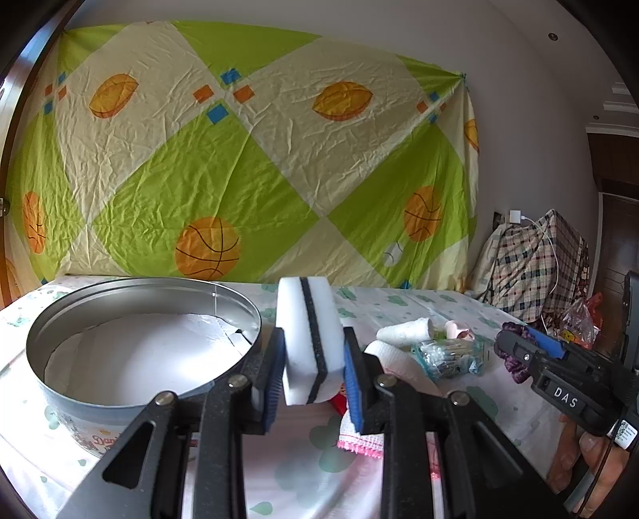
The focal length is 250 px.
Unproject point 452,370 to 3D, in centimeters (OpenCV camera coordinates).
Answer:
(17.2, 12.0, 24.8)

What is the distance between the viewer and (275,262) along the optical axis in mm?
551

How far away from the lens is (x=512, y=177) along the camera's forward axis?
694 millimetres

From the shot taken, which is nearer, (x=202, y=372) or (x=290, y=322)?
(x=290, y=322)

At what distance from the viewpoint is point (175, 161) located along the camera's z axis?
1.330ft

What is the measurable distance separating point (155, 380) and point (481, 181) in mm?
975

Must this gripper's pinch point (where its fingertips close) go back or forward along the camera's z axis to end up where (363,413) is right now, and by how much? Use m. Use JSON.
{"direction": "back", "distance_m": 0.062}

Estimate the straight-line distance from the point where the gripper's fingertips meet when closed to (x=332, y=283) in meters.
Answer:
0.482

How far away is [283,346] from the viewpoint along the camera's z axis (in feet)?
0.341

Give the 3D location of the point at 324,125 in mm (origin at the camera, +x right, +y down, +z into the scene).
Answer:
(26, -326, 471)

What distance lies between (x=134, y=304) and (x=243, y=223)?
27.3 cm

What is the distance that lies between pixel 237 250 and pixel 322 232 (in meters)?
0.198

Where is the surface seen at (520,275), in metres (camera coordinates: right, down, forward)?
(0.725, 0.009, 0.620)

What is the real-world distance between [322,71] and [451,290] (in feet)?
2.361

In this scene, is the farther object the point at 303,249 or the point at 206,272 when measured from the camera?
the point at 303,249

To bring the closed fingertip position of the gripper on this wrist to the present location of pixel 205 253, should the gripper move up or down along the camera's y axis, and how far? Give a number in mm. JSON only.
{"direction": "up", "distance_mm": 77}

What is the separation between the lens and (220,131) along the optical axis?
41.5cm

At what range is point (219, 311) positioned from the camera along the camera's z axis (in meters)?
0.327

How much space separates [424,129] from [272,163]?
1.404 feet

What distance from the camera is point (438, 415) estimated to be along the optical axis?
0.064 metres

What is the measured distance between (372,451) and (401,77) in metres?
0.773

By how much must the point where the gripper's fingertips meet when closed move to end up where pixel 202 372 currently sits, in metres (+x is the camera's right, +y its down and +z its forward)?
(-0.116, 0.070, 0.094)

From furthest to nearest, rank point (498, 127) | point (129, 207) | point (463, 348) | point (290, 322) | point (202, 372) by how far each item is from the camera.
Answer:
point (498, 127)
point (129, 207)
point (463, 348)
point (202, 372)
point (290, 322)

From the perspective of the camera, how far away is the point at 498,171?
66.7cm

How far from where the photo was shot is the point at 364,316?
1.434 feet

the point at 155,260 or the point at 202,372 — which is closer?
the point at 202,372

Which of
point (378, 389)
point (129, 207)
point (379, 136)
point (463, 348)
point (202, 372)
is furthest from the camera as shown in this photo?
point (379, 136)
